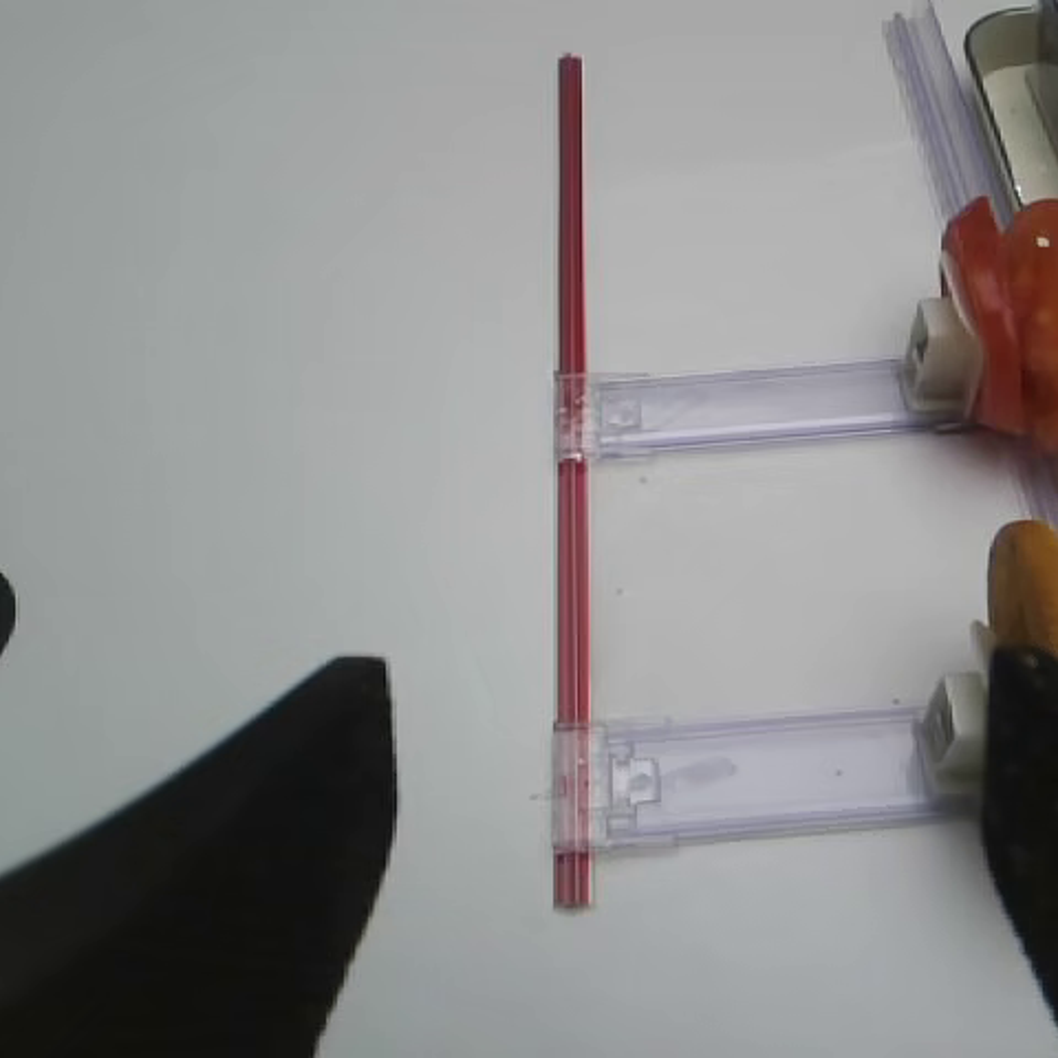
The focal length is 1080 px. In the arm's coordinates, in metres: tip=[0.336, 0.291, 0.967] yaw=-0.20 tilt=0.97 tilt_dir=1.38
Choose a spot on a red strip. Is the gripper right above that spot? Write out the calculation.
Red strip: pixel (574, 523)
Spot straight below the gripper: (701, 1014)
Offset right in the image ~ -0.042 m
Offset up in the image ~ 0.159 m
Image right, in the arm's axes = (cos(yaw), sin(yaw)) = (cos(-0.20), sin(-0.20)) = (0.980, -0.199)
Image up, in the arm's axes = (-sin(yaw), cos(yaw)) = (0.199, 0.980)
Move = offset right * image right + offset up * image up = -0.042 * (0.980, -0.199) + 0.159 * (0.199, 0.980) = (-0.010, 0.164) m
Target = tip + move = (0.336, 0.291) + (-0.010, 0.164) = (0.326, 0.455) m
Distance to move = sqrt((-0.010)**2 + 0.164**2) = 0.164 m
Lined up (within 0.02 m)? 0.164 >= 0.02, so no
